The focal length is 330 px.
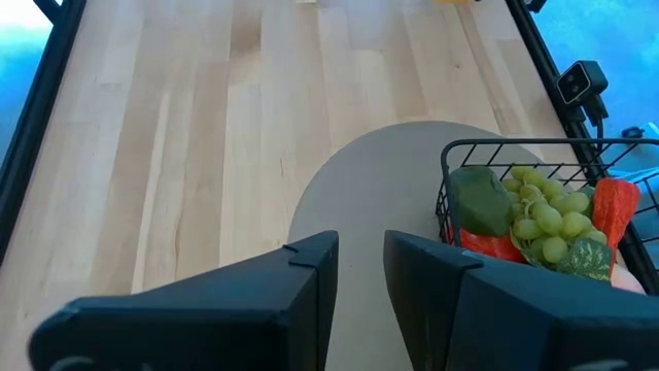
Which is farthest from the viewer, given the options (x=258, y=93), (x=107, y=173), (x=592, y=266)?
(x=258, y=93)

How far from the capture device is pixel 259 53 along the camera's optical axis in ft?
1.71

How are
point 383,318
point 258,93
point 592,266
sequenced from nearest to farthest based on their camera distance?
point 592,266 < point 383,318 < point 258,93

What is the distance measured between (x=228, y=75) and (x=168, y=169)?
0.560 ft

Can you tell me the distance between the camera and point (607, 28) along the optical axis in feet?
4.96

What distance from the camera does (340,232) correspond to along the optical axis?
1.289ft

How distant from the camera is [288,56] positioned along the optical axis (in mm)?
519

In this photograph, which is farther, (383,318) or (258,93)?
(258,93)

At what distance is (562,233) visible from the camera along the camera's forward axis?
0.867 feet

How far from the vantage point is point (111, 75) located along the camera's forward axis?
0.49 metres

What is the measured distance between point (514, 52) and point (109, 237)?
0.64m

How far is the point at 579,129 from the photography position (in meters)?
0.46

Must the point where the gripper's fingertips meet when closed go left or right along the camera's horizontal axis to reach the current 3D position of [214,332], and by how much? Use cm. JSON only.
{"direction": "left", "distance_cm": 2.3}

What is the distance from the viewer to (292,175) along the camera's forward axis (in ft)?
1.40

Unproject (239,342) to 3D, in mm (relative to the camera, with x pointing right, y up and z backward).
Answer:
(-10, -17, -36)

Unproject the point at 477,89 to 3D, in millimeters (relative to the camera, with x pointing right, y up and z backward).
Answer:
(218, 149, -497)

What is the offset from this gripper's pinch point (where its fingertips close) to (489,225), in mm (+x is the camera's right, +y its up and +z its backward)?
(123, -12, -171)

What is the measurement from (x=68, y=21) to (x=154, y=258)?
16.81 inches

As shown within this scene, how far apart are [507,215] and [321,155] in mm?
238

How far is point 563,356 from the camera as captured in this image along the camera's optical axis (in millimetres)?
38

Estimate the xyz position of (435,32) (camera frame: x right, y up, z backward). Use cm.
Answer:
(17.1, 25.8, -54.9)

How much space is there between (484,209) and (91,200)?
441mm

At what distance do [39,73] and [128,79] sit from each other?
0.11 meters

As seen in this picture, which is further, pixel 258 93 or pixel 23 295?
pixel 258 93

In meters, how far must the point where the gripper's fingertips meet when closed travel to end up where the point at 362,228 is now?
0.29

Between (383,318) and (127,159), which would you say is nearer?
(383,318)

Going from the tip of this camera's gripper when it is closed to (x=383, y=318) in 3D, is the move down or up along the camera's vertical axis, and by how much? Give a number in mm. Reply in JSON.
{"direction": "down", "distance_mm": 119}
